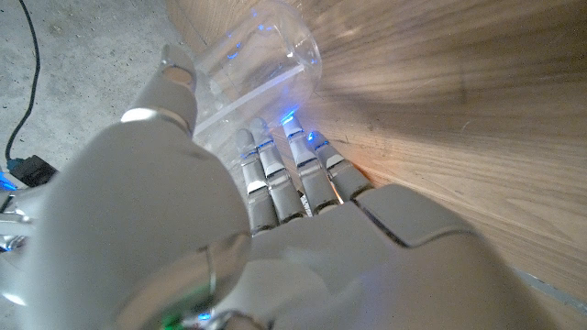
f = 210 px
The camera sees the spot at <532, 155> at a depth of 12 cm.
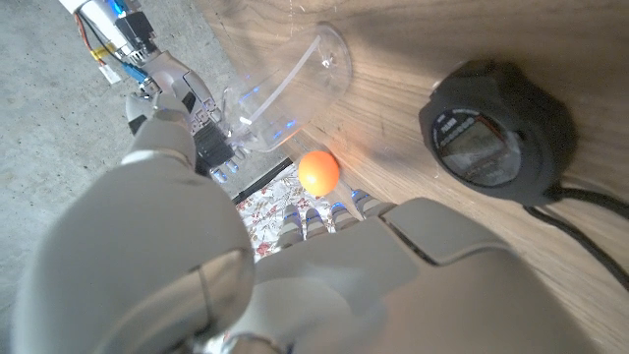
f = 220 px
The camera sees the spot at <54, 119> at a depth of 65 cm.
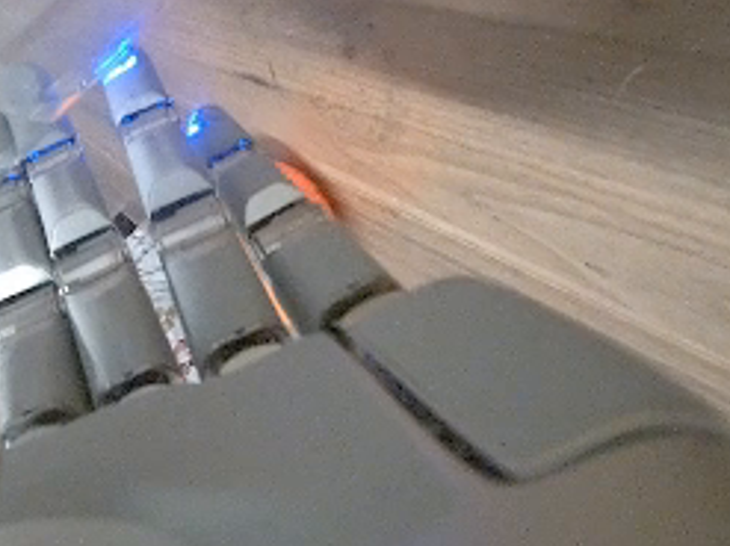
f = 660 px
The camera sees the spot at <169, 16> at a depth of 30 cm.
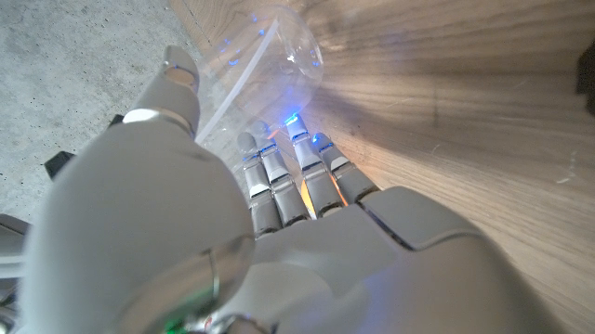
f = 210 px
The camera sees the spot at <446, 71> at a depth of 11 cm.
